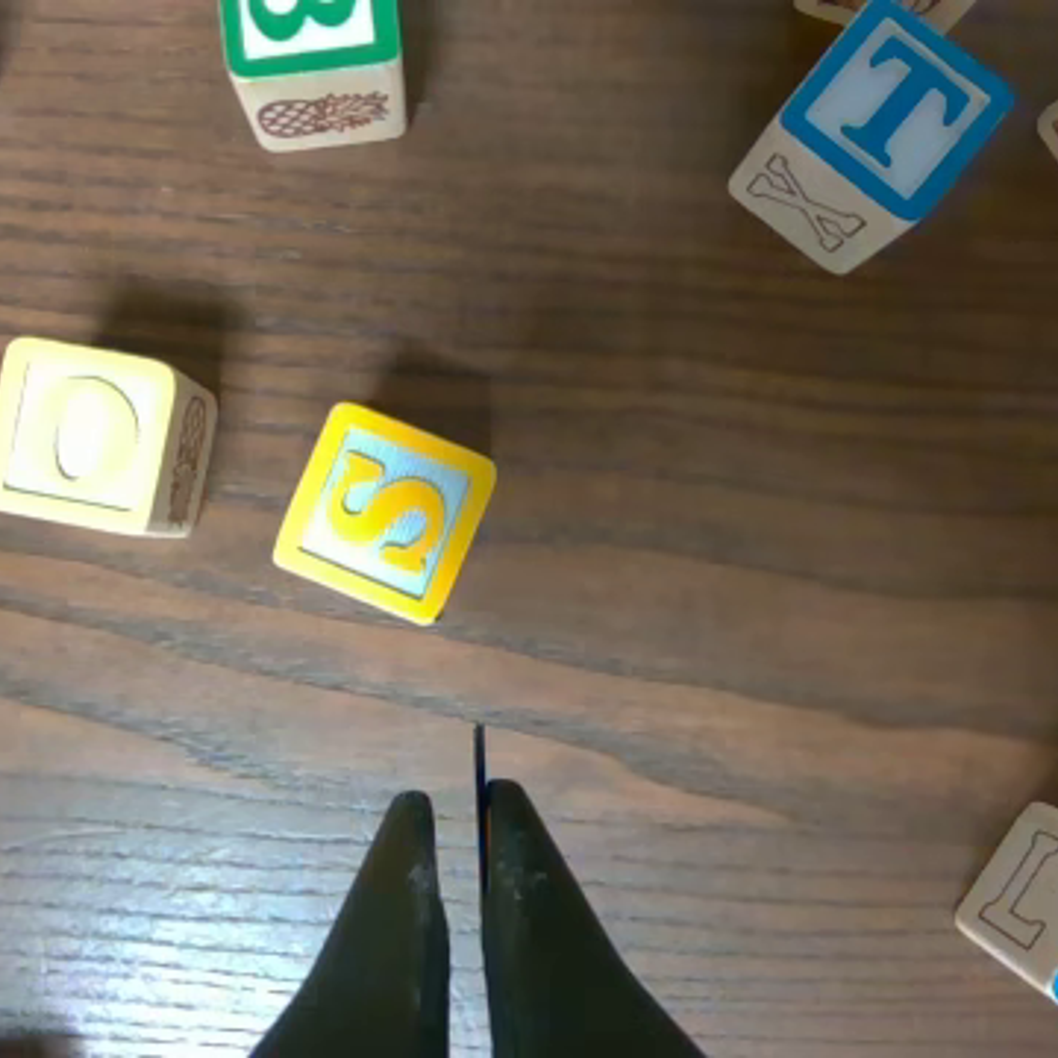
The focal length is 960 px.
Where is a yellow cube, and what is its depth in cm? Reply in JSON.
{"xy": [101, 430], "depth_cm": 16.0}
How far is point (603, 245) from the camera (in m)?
0.191
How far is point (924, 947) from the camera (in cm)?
18.4
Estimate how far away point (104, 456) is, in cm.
16.0
